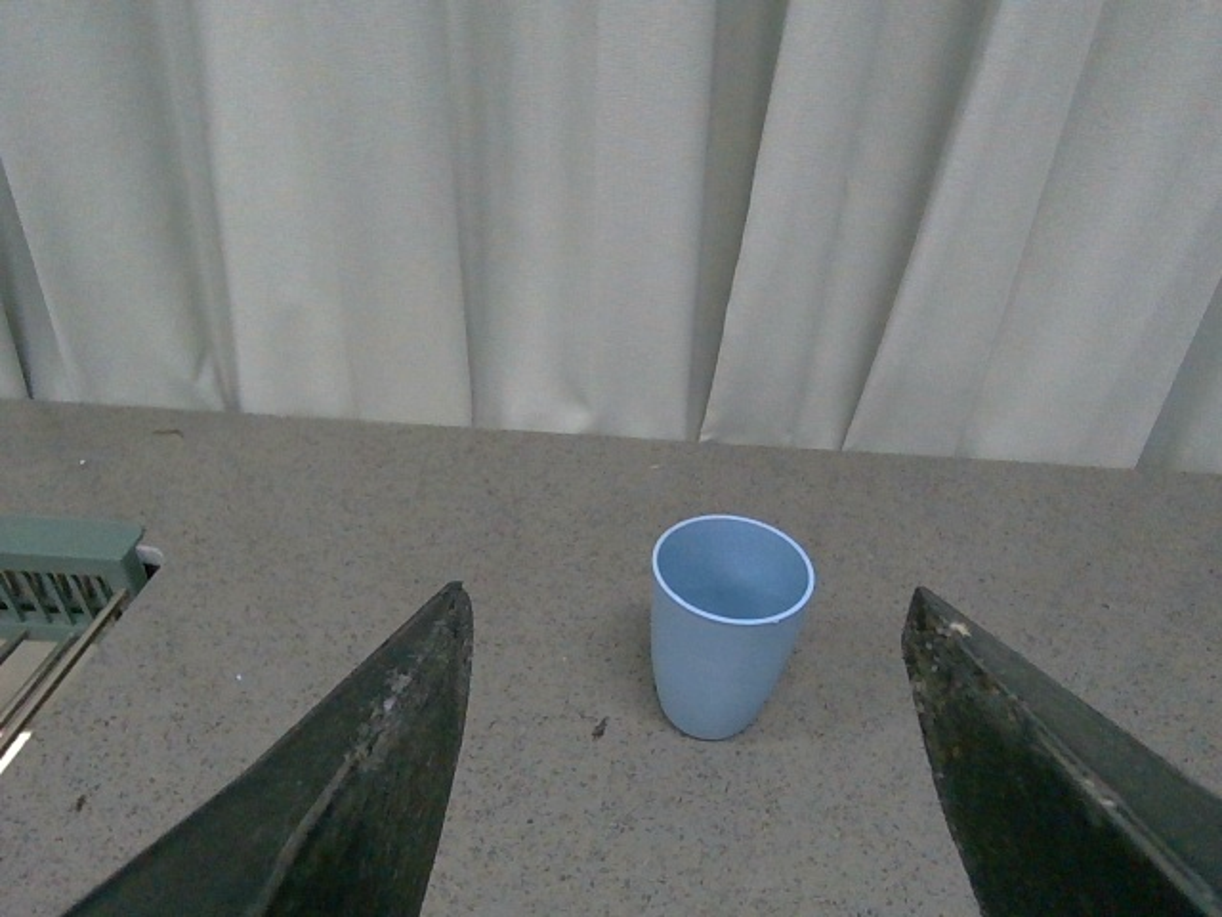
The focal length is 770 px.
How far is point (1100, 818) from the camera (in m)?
0.065
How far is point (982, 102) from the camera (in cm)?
51.5
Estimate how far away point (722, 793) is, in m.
0.388
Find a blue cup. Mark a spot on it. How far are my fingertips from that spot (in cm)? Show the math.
Where the fingertips would meet: pixel (676, 630), depth ≈ 10.2 cm
Blue cup: pixel (732, 577), depth ≈ 42.3 cm
Forward = object depth - fingertip depth = 42.3 - 10.2 = 32.1 cm
Right of the fingertips ≈ 5.9 cm
Down from the fingertips ≈ 3.8 cm
Total distance = sqrt(forward^2 + right^2 + down^2) = sqrt(32.1^2 + 5.9^2 + 3.8^2) = 32.9 cm
